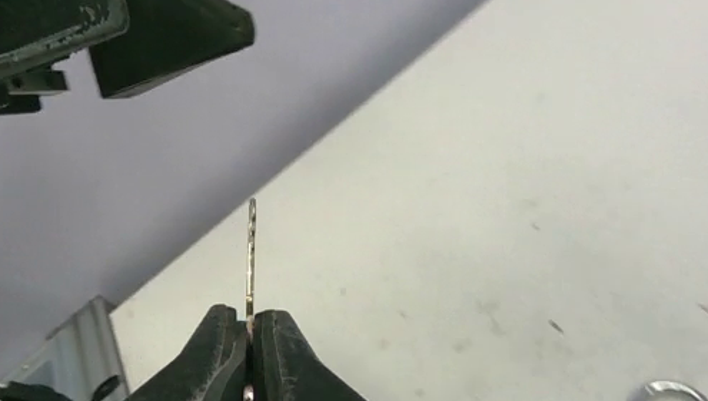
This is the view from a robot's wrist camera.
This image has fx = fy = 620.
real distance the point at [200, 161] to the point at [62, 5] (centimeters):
60
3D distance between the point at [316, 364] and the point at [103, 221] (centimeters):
68
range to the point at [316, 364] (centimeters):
10
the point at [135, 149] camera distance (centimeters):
70
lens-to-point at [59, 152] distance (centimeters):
66
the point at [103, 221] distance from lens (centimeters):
72
